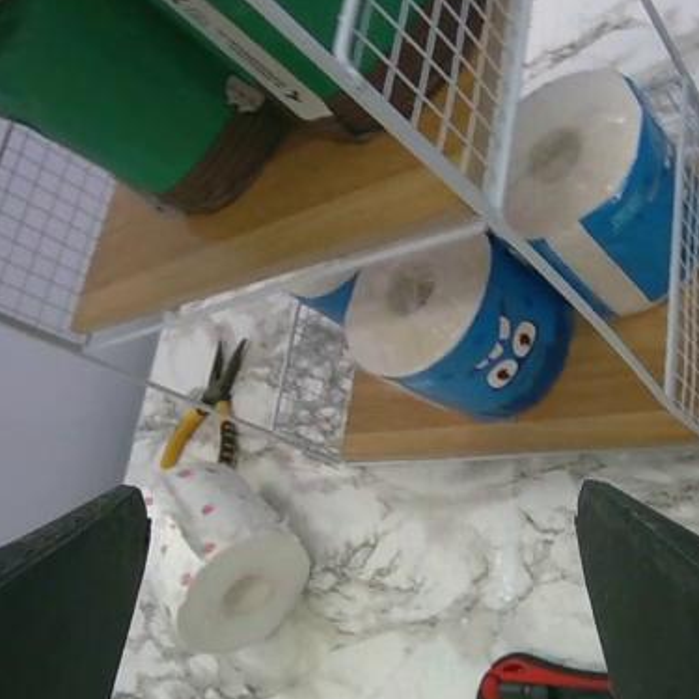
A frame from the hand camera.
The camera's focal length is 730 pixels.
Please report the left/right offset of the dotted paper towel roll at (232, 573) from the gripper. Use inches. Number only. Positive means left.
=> 4.2
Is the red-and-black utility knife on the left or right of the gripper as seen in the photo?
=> right
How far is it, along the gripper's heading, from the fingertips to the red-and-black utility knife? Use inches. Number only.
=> 2.5
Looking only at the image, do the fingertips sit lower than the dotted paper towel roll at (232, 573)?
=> no
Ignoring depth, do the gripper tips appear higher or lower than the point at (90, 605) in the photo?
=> higher
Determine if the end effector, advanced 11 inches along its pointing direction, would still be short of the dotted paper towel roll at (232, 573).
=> no
